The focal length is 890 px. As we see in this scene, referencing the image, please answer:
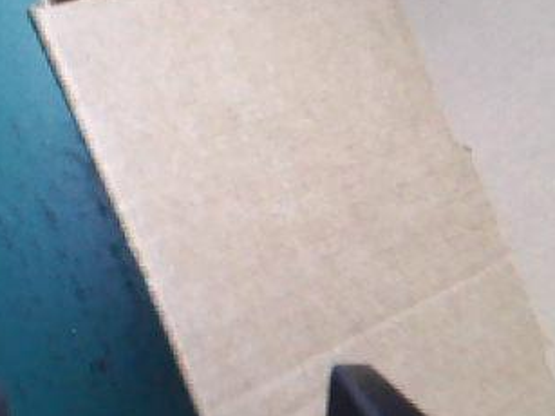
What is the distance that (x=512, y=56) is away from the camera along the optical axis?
308mm

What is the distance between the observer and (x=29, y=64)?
0.297 m

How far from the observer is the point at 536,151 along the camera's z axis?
12.08 inches

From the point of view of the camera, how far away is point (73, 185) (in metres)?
0.296

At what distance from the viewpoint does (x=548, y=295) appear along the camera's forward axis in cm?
30.5

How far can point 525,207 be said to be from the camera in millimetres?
306

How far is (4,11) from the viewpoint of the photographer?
297 millimetres

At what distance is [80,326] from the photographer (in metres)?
0.294
